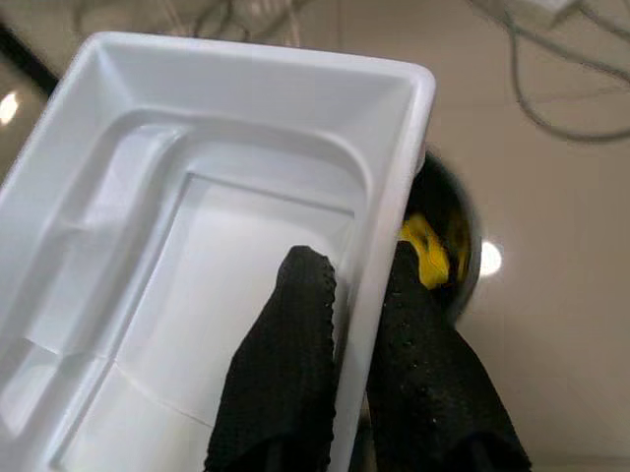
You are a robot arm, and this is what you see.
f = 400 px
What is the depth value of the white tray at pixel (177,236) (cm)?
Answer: It's roughly 14 centimeters from the lens.
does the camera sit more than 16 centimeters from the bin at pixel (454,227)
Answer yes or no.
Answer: Yes
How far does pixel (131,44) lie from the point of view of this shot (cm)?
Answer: 11 centimeters or so.
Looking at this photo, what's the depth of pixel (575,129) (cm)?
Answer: Approximately 63 centimeters.
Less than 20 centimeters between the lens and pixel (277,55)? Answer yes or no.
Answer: Yes
